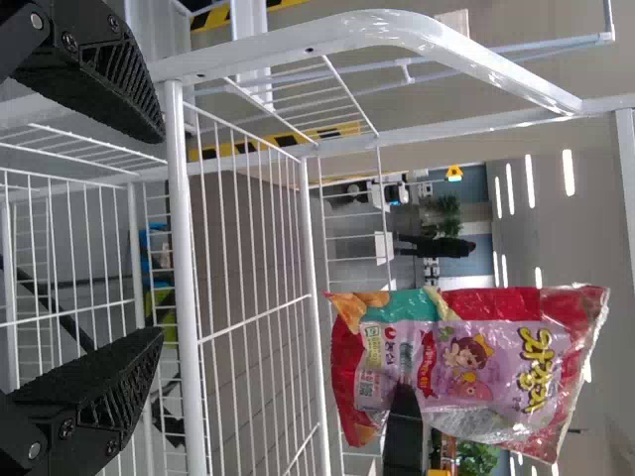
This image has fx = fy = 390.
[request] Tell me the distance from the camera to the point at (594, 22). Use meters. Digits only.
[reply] 1.245
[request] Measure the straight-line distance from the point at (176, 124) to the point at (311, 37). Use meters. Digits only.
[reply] 0.103
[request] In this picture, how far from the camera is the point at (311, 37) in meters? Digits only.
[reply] 0.226
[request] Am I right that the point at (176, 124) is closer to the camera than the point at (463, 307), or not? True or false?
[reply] true
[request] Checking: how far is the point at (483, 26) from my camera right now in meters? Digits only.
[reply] 1.362
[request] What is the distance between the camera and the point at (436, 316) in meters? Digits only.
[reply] 0.325
